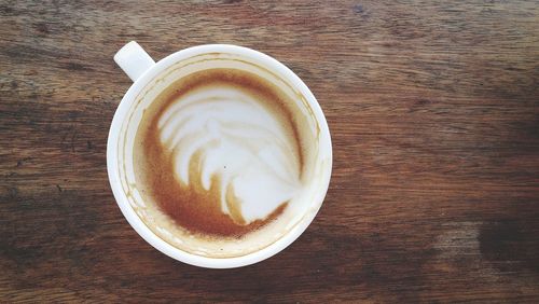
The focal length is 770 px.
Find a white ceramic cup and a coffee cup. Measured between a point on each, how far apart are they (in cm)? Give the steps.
White ceramic cup: pixel (126, 140), depth ~ 33.4 cm
Coffee cup: pixel (217, 153), depth ~ 34.5 cm
Offset across the image ~ 3.9 cm
Depth offset = 34.5 - 33.4 = 1.1 cm
Total distance = sqrt(offset across the image**2 + depth offset**2) = sqrt(3.9**2 + 1.1**2) = 4.1 cm
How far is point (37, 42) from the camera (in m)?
0.351
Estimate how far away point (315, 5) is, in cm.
36.0
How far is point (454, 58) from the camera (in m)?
0.366
